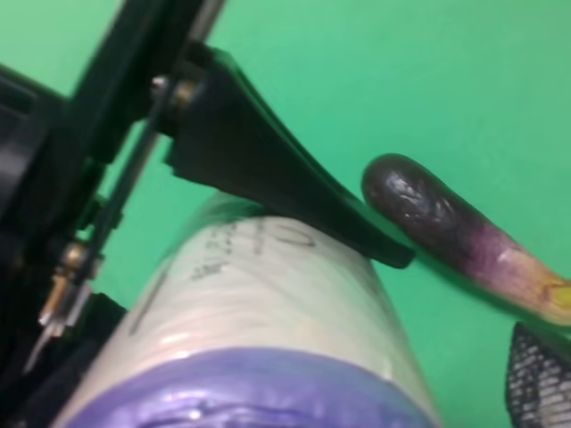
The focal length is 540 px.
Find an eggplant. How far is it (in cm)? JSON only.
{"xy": [399, 187], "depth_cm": 34.1}
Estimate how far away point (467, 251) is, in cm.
32.3
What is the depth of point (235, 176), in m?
0.148
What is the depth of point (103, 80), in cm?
12.3
